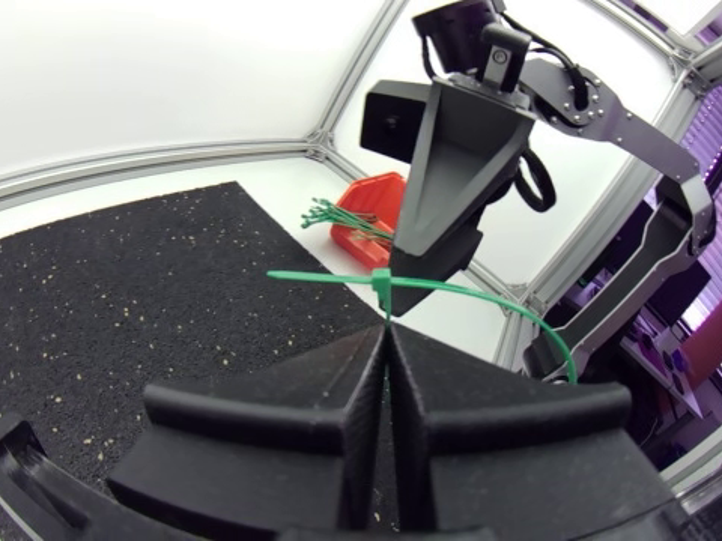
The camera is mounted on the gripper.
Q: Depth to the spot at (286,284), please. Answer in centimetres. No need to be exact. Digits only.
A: 49
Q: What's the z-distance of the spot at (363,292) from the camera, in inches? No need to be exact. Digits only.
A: 23
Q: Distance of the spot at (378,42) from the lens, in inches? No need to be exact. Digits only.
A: 29
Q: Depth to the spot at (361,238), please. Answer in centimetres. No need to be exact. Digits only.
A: 58
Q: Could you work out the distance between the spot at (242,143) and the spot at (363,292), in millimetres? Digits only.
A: 444
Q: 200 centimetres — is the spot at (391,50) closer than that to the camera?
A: Yes
